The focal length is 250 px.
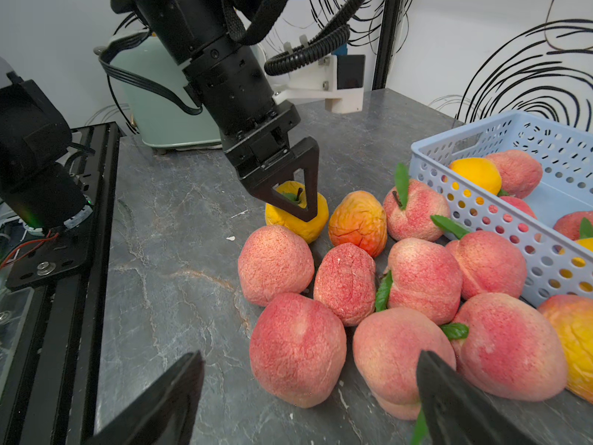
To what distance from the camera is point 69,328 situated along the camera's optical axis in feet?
0.803

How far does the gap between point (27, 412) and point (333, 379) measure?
9.20 inches

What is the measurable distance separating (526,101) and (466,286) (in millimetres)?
490

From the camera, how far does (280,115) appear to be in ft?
0.633

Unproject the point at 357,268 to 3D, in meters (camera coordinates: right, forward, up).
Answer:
(0.056, 0.225, -0.039)

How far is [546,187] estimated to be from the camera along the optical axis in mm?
372

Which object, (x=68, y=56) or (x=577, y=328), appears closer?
(x=577, y=328)

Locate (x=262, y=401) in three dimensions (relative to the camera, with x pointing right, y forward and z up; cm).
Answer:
(-2.6, 19.8, -13.1)

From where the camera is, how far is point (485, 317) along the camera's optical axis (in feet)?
0.565

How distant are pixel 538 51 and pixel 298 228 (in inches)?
22.63

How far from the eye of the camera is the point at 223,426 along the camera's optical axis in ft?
0.620

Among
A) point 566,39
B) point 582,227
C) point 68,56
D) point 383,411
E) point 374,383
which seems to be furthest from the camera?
point 68,56

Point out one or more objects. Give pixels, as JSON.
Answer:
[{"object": "yellow peach", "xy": [293, 224]}]

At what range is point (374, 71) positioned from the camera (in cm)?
76.2

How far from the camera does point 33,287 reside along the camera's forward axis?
0.276 metres

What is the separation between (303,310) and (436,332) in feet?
0.305

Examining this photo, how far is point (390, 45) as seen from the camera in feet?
2.346

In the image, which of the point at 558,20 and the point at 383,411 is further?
the point at 558,20
